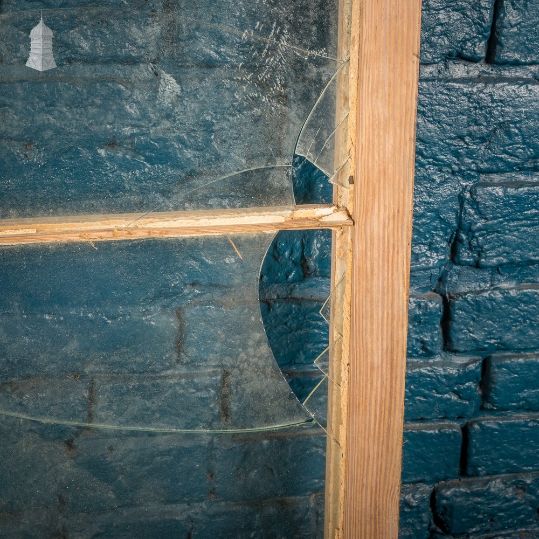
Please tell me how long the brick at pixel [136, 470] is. 0.21 metres.
